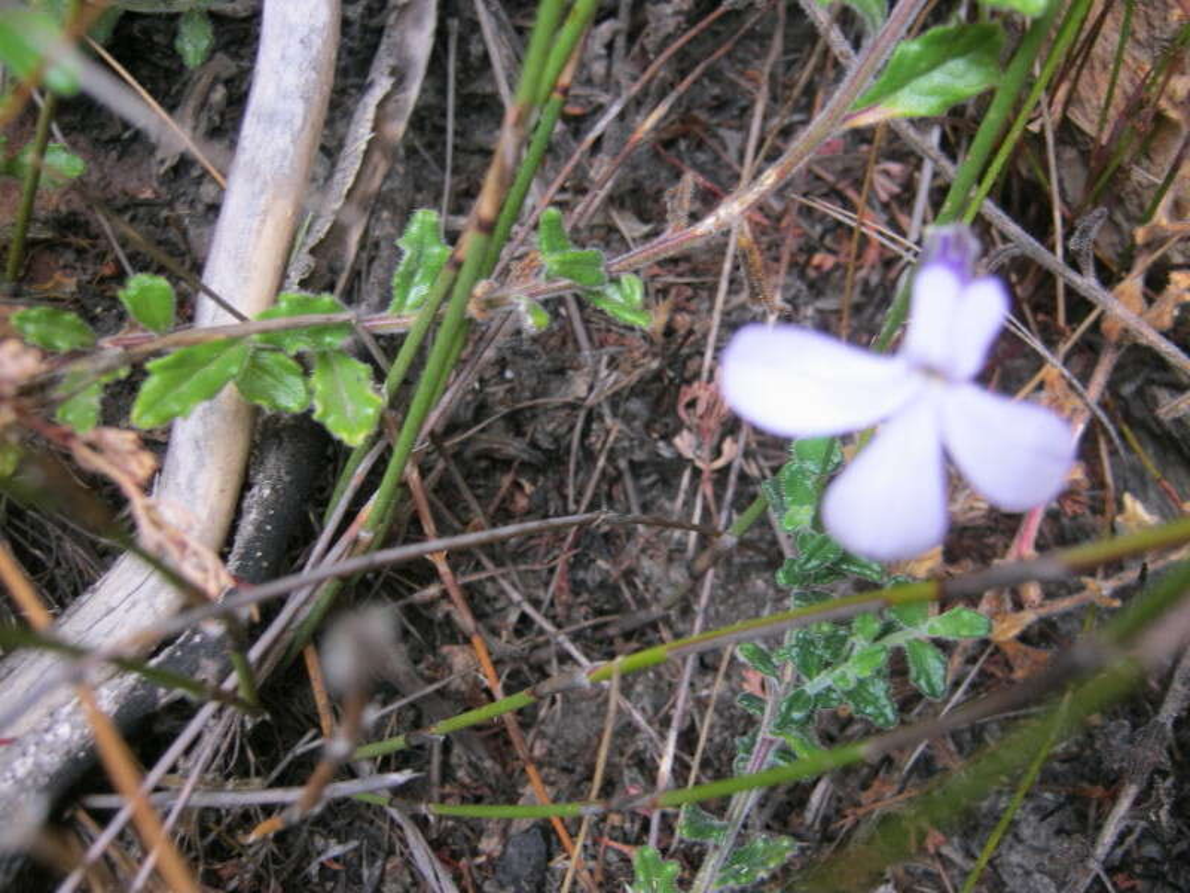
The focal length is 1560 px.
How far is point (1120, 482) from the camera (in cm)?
15.3
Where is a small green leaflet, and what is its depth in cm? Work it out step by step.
Pixel: (933, 73)
Endpoints: (848, 121), (1003, 36)
Span in the image = sqrt((1003 - 848)^2 + (121 - 36)^2) = 177 px
True span: about 1.3 cm
Distance from the camera = focal length * true span / span in the image = 1560 * 1.3 / 177 = 11.5 cm
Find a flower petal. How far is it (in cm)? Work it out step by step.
Pixel: (809, 381)
Endpoints: (723, 371), (918, 389)
Span in the image = sqrt((918 - 723)^2 + (389 - 371)^2) = 196 px
True span: about 1.2 cm
Distance from the camera = focal length * true span / span in the image = 1560 * 1.2 / 196 = 9.6 cm
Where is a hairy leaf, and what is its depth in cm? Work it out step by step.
Pixel: (186, 380)
Endpoints: (133, 415), (246, 343)
Span in the image = sqrt((246 - 133)^2 + (415 - 343)^2) = 134 px
True span: about 1.0 cm
Distance from the camera = focal length * true span / span in the image = 1560 * 1.0 / 134 = 11.6 cm
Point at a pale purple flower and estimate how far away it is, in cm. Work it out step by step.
Pixel: (905, 410)
Endpoints: (723, 359), (1071, 454)
Span in the image = sqrt((1071 - 723)^2 + (454 - 359)^2) = 361 px
True span: about 2.2 cm
Distance from the camera = focal length * true span / span in the image = 1560 * 2.2 / 361 = 9.5 cm
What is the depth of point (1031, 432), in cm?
9.4
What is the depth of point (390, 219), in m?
0.15
